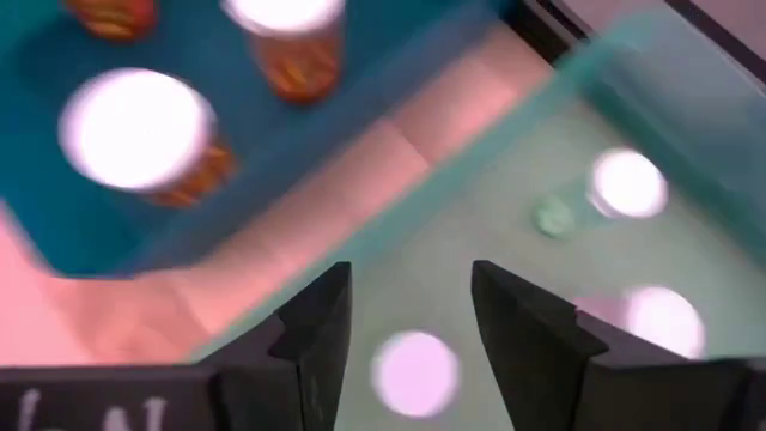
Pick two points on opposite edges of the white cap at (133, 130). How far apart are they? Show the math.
True span ≈ 4.2 cm
Endpoints: (115, 187), (153, 72)
Span in the image = √((153 - 115)² + (187 - 72)²) = 121 px
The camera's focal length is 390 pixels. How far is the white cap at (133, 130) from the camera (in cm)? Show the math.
Depth = focal length · true span / span in the image = 390 · 4.2 / 121 = 13.5 cm
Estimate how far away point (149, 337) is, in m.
0.177
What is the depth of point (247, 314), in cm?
18.1
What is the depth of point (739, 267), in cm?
19.6
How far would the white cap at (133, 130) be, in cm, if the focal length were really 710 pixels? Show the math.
Depth = focal length · true span / span in the image = 710 · 4.2 / 121 = 24.6 cm
